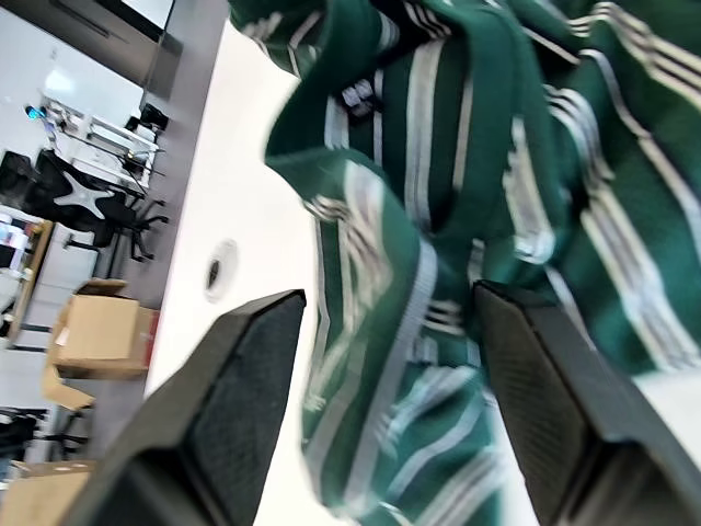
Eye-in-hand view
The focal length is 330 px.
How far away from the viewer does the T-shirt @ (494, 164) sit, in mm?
~107 mm
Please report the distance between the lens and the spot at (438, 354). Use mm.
~101 mm
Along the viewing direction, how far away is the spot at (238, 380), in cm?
~6.2 cm
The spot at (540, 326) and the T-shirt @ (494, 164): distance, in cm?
~6.3 cm
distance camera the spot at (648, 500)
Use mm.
~46 mm
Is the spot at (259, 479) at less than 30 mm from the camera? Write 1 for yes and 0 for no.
0
